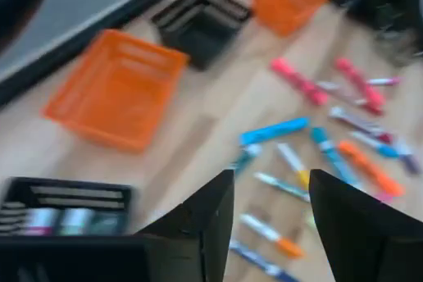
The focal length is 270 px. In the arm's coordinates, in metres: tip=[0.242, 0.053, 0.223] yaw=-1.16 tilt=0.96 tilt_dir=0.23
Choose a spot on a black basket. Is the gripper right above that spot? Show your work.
Black basket: pixel (64, 208)
Spot straight below the gripper: (208, 266)
Gap right in the picture ≈ -0.159 m
Gap up in the picture ≈ 0.046 m
Picture right, in the arm's axes = (cos(yaw), sin(yaw)) = (cos(-1.16), sin(-1.16)) = (0.399, -0.917)
Picture up, in the arm's axes = (-sin(yaw), cos(yaw)) = (0.917, 0.399)
Move = gap right * picture right + gap up * picture up = -0.159 * (0.399, -0.917) + 0.046 * (0.917, 0.399) = (-0.021, 0.164) m
New position = tip + move = (0.242, 0.053) + (-0.021, 0.164) = (0.221, 0.217) m
Length of the move = sqrt((-0.021)^2 + 0.164^2) = 0.165 m
Lined up (within 0.02 m)? 0.165 >= 0.02, so no
